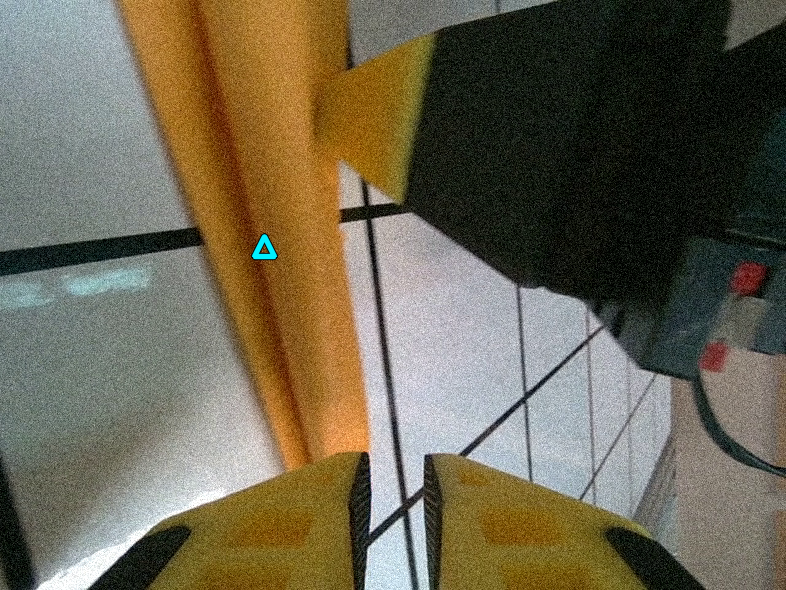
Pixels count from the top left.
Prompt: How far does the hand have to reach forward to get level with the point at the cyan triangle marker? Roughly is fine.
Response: About 4 cm

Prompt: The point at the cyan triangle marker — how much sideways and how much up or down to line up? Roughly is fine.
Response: Left: 3 cm, up: 3 cm

